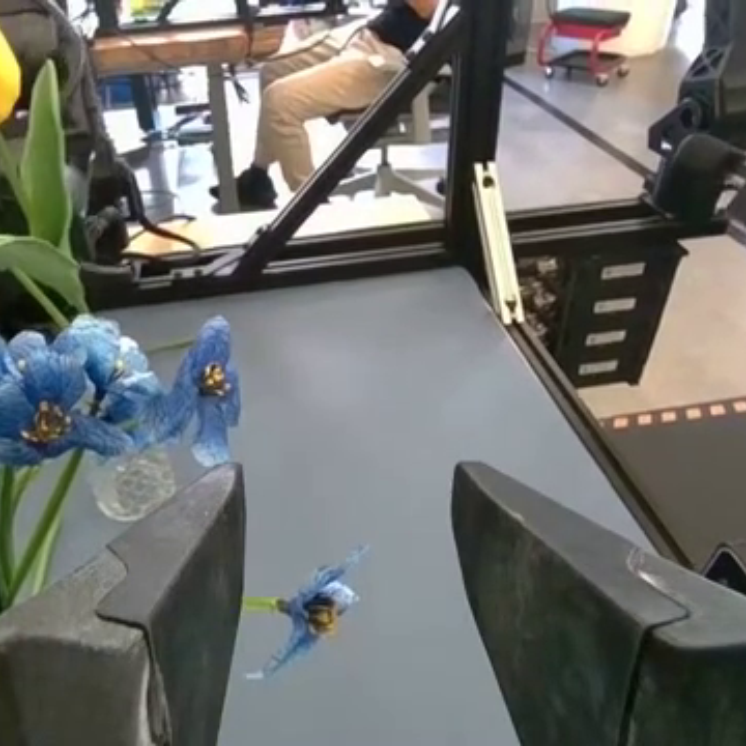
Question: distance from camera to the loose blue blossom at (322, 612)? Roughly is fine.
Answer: 5in

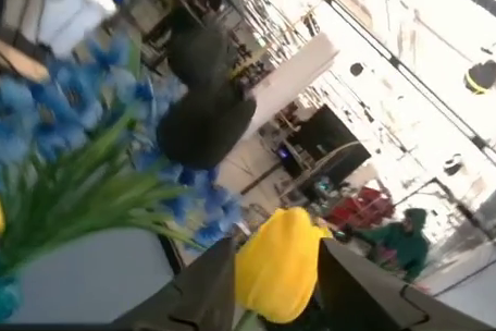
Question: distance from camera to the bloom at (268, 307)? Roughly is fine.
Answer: 5in

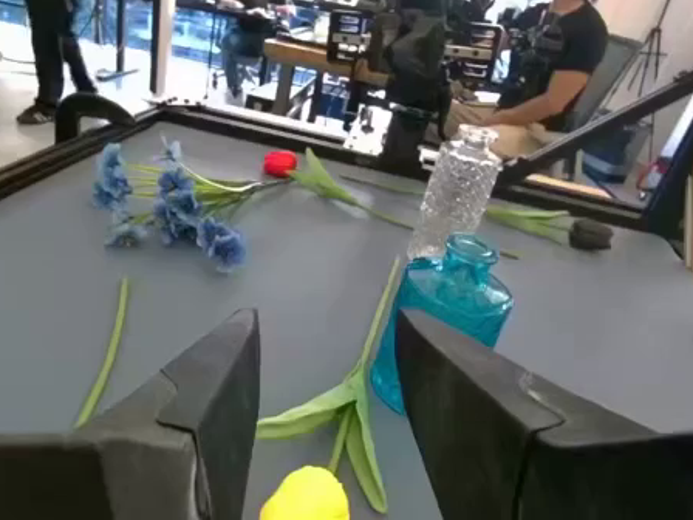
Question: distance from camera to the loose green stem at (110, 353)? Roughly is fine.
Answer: 12in

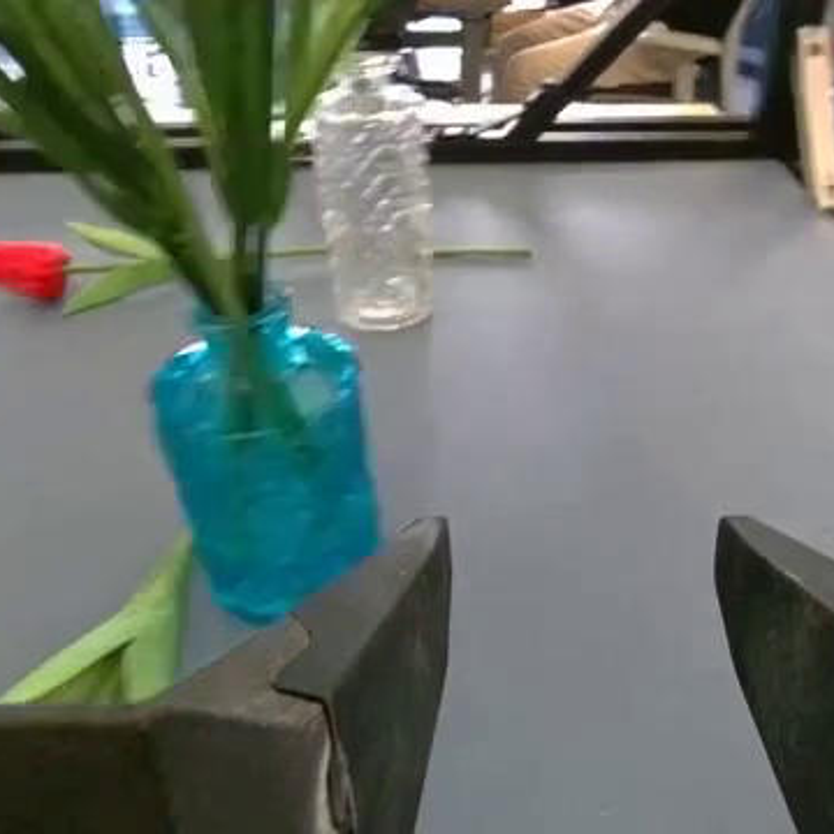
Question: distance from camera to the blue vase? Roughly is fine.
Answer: 9in

